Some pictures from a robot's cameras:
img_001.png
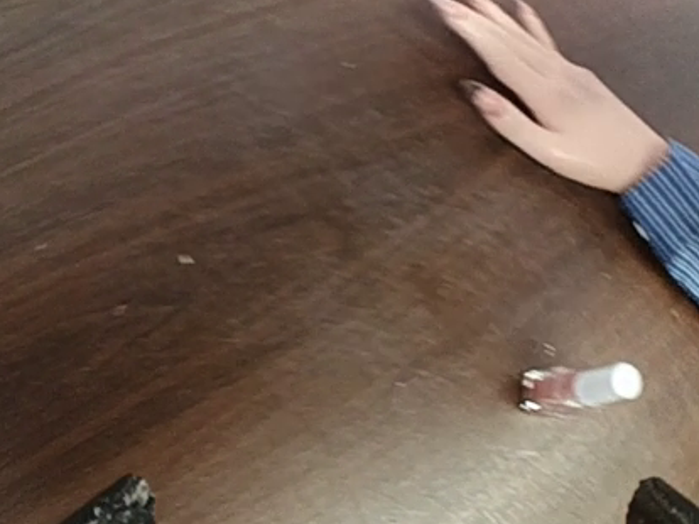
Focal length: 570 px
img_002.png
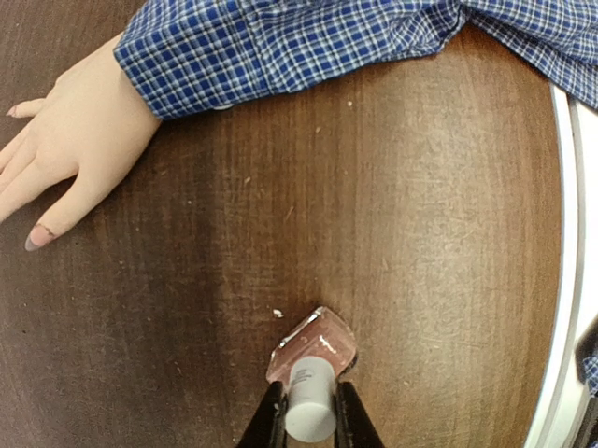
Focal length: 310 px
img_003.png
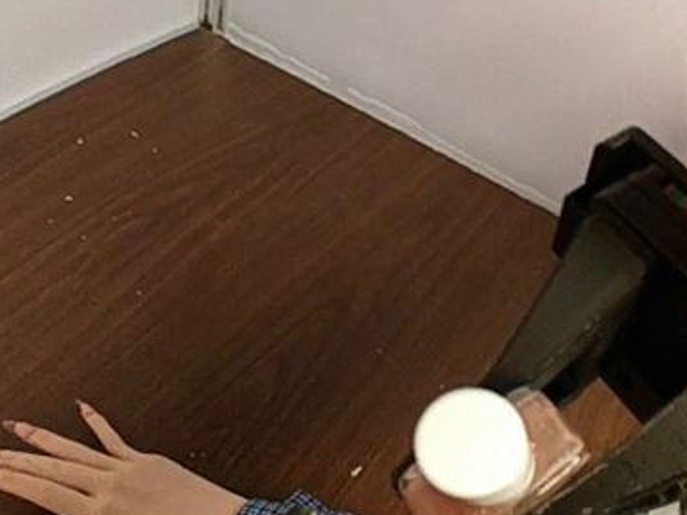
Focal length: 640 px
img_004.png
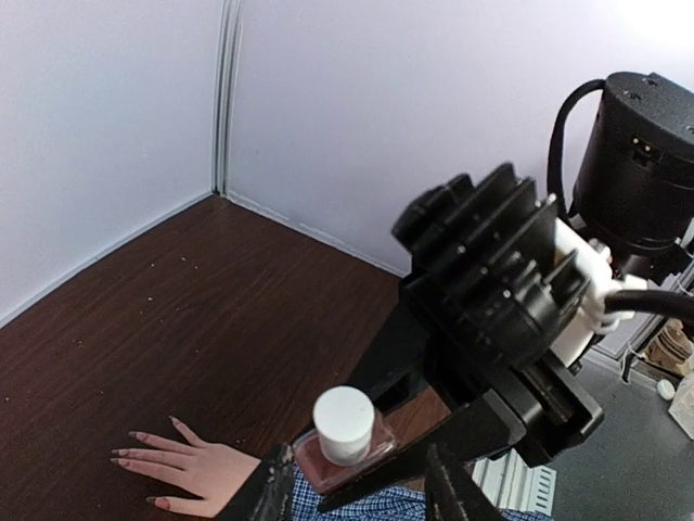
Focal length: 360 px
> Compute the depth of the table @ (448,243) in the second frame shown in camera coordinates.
It's roughly 14.1 cm from the lens.
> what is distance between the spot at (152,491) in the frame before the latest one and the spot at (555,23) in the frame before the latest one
Just about 55.1 cm.
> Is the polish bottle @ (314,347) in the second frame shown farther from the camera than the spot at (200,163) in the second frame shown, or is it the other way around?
The spot at (200,163) in the second frame shown, I'd say.
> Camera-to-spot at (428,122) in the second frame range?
The depth is 13.8 cm.
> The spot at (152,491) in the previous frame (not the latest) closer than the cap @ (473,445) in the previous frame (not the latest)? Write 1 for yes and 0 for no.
0
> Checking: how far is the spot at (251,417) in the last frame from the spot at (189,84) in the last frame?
Just about 64.0 cm.
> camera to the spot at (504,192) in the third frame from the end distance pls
Roughly 13.7 cm.
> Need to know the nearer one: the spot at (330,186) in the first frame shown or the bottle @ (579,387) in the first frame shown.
The bottle @ (579,387) in the first frame shown is the nearer one.
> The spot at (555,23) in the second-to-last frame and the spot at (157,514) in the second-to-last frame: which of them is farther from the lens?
The spot at (555,23) in the second-to-last frame lies farther out.
